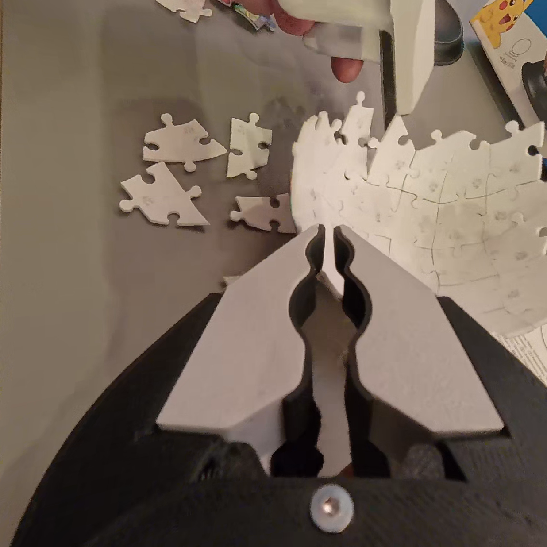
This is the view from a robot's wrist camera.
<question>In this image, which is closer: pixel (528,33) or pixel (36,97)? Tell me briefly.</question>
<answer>The nearer one is pixel (36,97).</answer>
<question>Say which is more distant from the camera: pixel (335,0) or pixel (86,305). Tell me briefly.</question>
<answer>It would be pixel (86,305).</answer>
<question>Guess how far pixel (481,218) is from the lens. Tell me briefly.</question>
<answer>Its depth is about 16.1 cm.</answer>
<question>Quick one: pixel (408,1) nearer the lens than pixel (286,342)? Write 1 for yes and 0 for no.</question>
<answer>0</answer>
